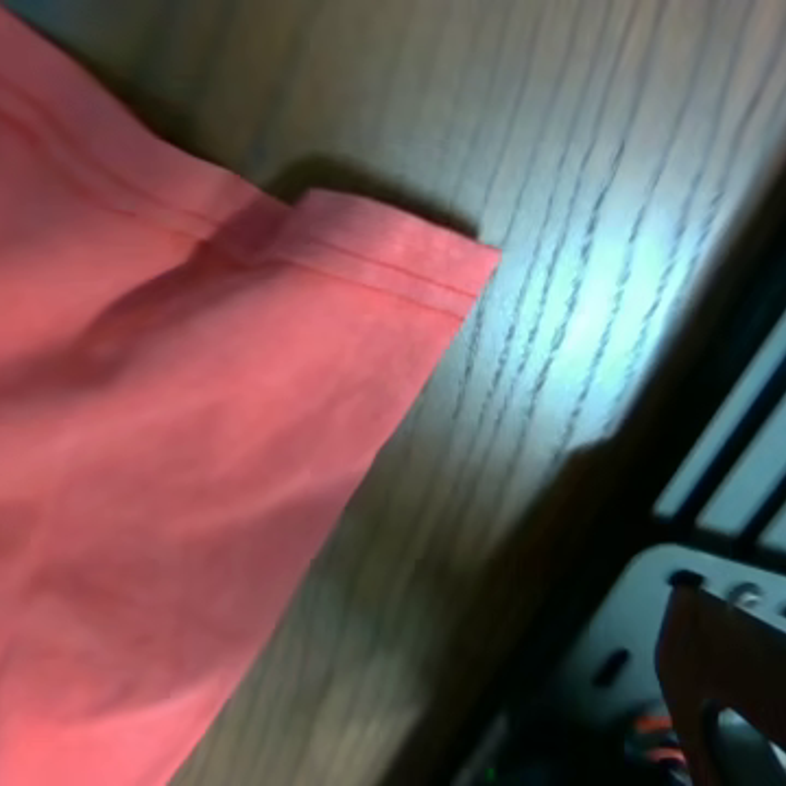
How much do the fingers need to go left or right to get in line with the red cloth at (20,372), in m?
Answer:
0.076 metres left
How far is it, along the gripper's heading, from the fingertips to the red cloth, in m?
Answer:
0.102 metres
